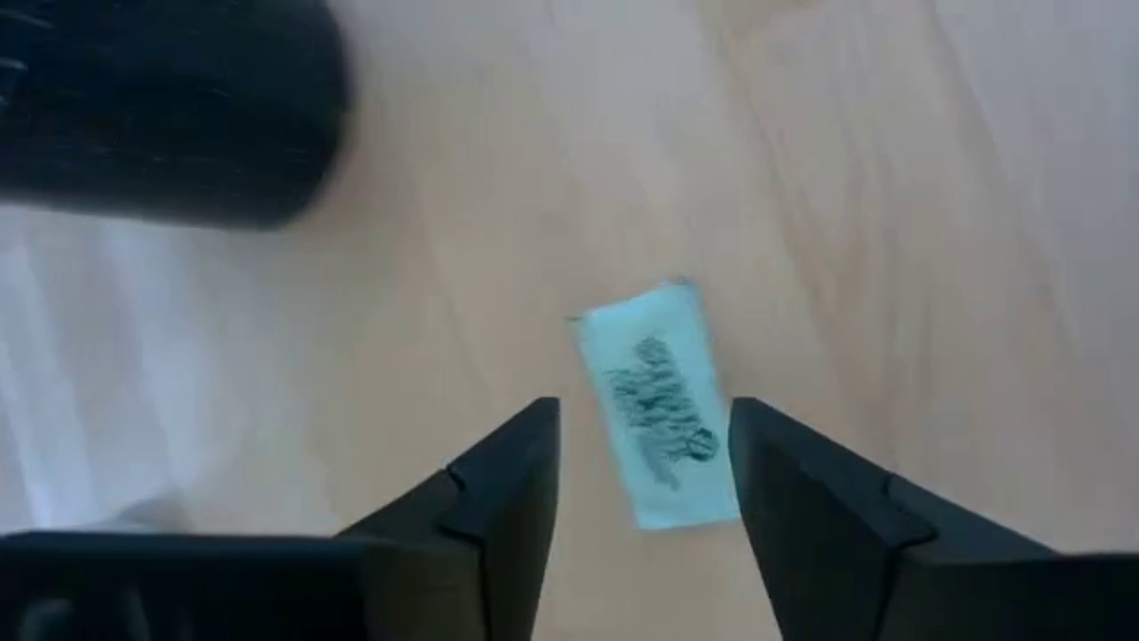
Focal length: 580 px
(1) longest dimension the pale green packet at pixel (643, 335)
(A) 0.064m
(B) 0.103m
Solution: (A) 0.064m
